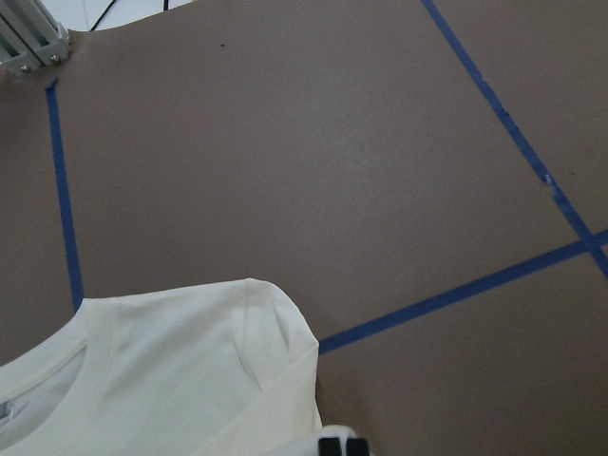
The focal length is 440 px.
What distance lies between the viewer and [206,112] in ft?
1.397

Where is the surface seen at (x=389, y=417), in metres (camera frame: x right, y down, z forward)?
(0.058, 0.131, 0.302)

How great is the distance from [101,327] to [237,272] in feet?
0.378

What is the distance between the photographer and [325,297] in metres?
0.341

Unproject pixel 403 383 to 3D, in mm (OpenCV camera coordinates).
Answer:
(69, 111, 310)

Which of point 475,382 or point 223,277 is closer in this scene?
point 475,382

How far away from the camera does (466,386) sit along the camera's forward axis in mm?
305

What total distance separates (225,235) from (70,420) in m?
0.178

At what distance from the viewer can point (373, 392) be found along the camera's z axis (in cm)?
30.9

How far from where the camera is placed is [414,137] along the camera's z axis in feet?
1.280

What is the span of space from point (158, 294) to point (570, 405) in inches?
12.19

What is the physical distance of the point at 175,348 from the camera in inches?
13.13

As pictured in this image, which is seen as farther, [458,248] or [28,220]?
[28,220]

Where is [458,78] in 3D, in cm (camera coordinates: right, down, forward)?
(14.3, -13.9, 41.1)

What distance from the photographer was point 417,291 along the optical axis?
335 mm

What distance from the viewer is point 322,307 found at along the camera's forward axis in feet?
1.111

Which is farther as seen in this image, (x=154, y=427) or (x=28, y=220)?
(x=28, y=220)

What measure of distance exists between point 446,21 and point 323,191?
225 mm

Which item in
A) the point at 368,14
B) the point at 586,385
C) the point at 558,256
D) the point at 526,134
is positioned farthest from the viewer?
the point at 368,14

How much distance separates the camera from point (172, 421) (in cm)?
31.1

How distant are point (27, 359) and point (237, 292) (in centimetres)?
17.3

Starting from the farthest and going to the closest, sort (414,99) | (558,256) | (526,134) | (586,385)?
1. (414,99)
2. (526,134)
3. (558,256)
4. (586,385)

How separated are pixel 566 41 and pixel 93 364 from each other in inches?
19.83
